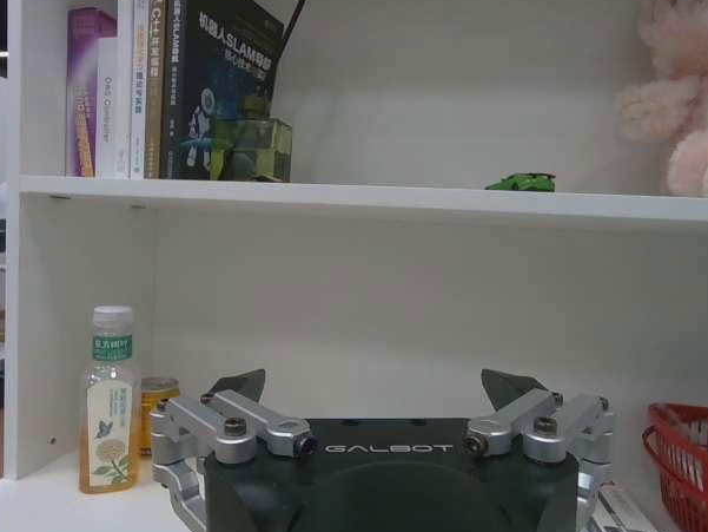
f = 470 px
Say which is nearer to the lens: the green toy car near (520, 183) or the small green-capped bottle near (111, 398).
green toy car
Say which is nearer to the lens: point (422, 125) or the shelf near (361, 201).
shelf near (361, 201)
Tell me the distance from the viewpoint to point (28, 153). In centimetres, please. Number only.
50.7
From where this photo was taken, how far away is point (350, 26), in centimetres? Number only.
65.1
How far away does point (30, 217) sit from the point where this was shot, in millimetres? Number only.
512
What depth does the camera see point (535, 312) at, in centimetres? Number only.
61.4
